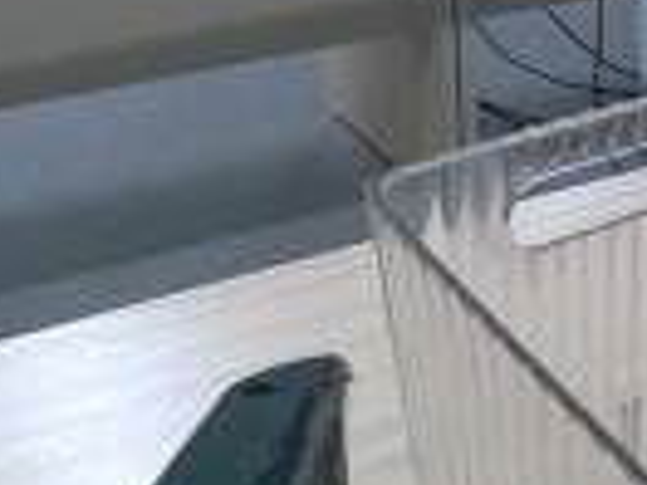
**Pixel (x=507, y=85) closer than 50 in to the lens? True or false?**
False.

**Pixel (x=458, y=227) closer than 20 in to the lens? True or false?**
True.

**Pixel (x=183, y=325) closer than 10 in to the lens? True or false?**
False.

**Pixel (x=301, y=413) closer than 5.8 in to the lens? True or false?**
True.

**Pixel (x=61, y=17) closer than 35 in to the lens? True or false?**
False.

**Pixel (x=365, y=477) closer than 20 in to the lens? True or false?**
True.

